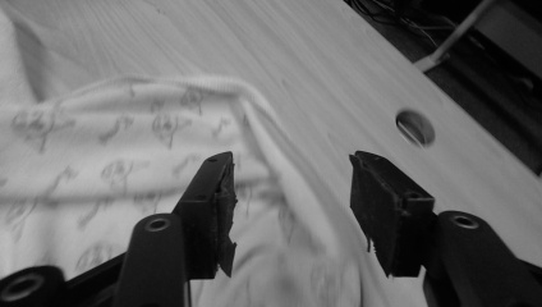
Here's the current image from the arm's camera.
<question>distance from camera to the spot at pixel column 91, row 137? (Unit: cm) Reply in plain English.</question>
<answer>The distance between the lens and the spot at pixel column 91, row 137 is 22.2 cm.</answer>
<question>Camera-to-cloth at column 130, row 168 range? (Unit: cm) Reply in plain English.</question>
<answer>The range from the camera to the cloth at column 130, row 168 is 21.8 cm.</answer>
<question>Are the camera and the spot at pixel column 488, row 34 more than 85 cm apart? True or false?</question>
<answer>True</answer>
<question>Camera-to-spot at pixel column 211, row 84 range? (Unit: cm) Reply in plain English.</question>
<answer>The z-distance from the camera to the spot at pixel column 211, row 84 is 27.3 cm.</answer>
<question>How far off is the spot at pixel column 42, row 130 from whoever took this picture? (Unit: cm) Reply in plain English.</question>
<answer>The z-distance from the camera to the spot at pixel column 42, row 130 is 21.4 cm.</answer>
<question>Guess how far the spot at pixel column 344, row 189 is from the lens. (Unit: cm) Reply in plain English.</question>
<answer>The depth of the spot at pixel column 344, row 189 is 25.3 cm.</answer>
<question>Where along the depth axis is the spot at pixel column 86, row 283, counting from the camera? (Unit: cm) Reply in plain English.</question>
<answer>In camera coordinates, the spot at pixel column 86, row 283 has a depth of 5.9 cm.</answer>
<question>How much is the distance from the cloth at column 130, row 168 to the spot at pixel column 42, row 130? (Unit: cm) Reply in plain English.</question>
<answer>The distance separating the cloth at column 130, row 168 and the spot at pixel column 42, row 130 is roughly 7.2 cm.</answer>
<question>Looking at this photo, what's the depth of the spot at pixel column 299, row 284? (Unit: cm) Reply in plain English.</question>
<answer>From where the picture was taken, the spot at pixel column 299, row 284 is about 20.7 cm away.</answer>
